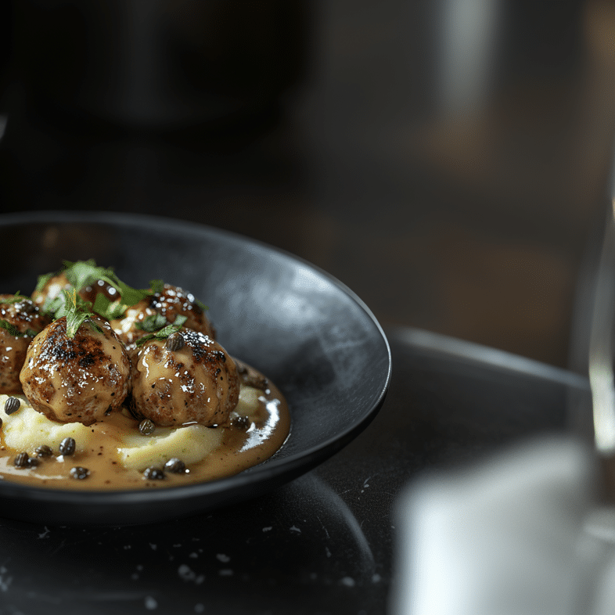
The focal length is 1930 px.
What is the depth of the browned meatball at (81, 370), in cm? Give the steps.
Edges: (20, 372), (131, 372)
Real span ≈ 4.0 cm
Span in the image = 131 - 20 = 111 px
Depth = focal length · real span / span in the image = 1930 · 4.0 / 111 = 69.5 cm
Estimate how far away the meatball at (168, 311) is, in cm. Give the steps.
Edges: (109, 321), (205, 309)
Real span ≈ 3.7 cm
Span in the image = √((205 - 109)² + (321 - 309)²) = 97 px
Depth = focal length · real span / span in the image = 1930 · 3.7 / 97 = 73.6 cm
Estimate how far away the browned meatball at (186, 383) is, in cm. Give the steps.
Edges: (131, 381), (240, 381)
Real span ≈ 4.0 cm
Span in the image = 240 - 131 = 109 px
Depth = focal length · real span / span in the image = 1930 · 4.0 / 109 = 70.8 cm
